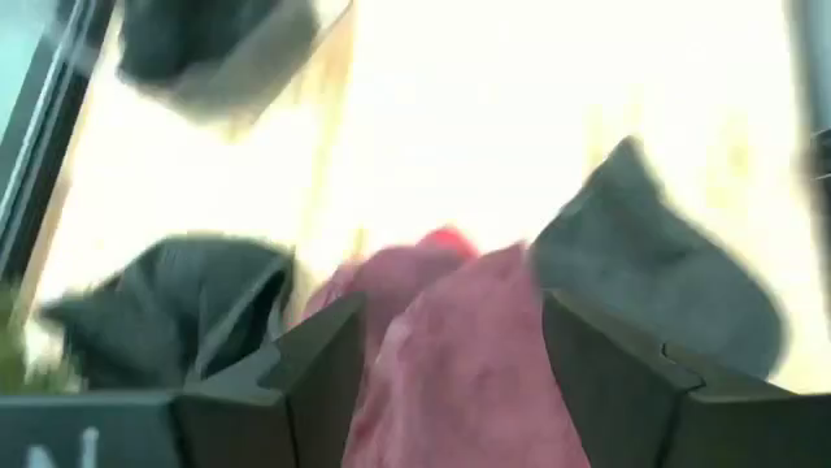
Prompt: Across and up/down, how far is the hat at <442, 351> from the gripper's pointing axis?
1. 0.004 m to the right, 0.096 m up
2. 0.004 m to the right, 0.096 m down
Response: 2.

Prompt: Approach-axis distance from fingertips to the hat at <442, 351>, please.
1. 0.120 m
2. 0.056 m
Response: 1.

